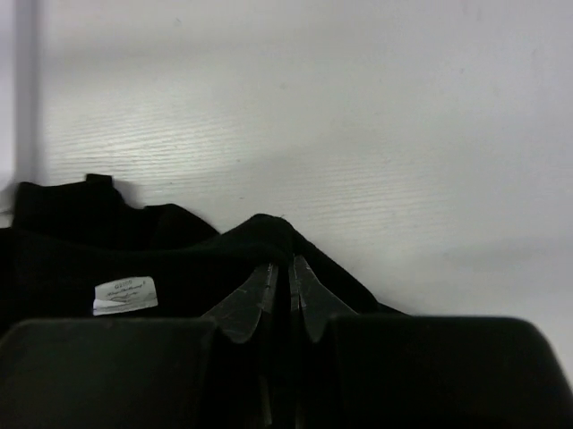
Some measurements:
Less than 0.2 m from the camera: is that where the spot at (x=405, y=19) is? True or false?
False.
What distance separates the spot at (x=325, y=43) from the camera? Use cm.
24.6
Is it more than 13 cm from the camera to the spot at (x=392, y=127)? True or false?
True.
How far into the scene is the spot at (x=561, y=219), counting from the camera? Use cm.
25.3
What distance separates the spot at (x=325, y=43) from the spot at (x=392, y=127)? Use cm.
7.5
